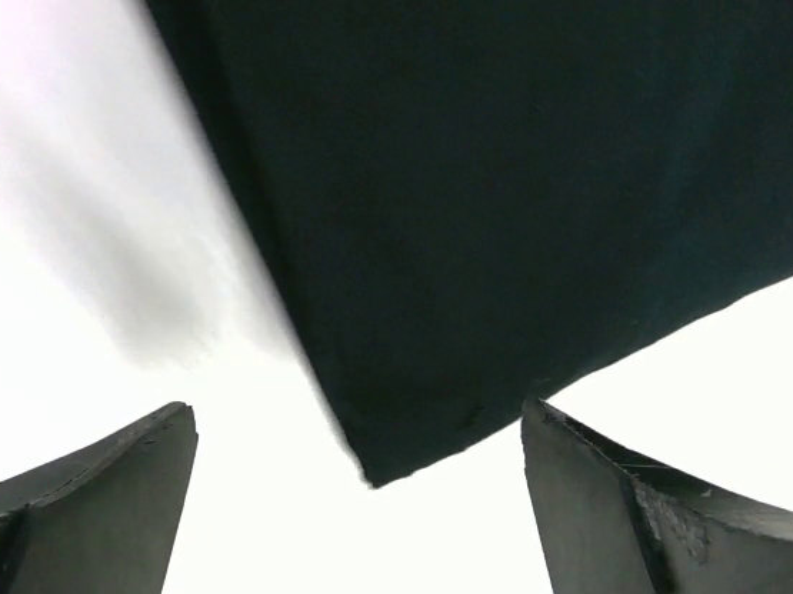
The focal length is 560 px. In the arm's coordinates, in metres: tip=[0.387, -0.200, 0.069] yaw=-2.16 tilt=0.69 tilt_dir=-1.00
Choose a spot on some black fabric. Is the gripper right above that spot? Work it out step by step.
Black fabric: pixel (495, 193)
Going straight down, the gripper lands at: (316, 369)
Gap right in the image ≈ 0.053 m
Gap up in the image ≈ 0.057 m
Image right, in the arm's axes = (cos(yaw), sin(yaw)) = (cos(-2.16), sin(-2.16)) = (-0.556, -0.831)
Image up, in the arm's axes = (-sin(yaw), cos(yaw)) = (0.831, -0.556)
Move = gap right × image right + gap up × image up = 0.053 × (-0.556, -0.831) + 0.057 × (0.831, -0.556) = (0.018, -0.076) m
Goal = tip + move = (0.387, -0.200) + (0.018, -0.076) = (0.405, -0.276) m
Distance to move = √(0.018² + (-0.076)²) = 0.078 m
Lined up (within 0.02 m)? 0.078 ≥ 0.02, so no
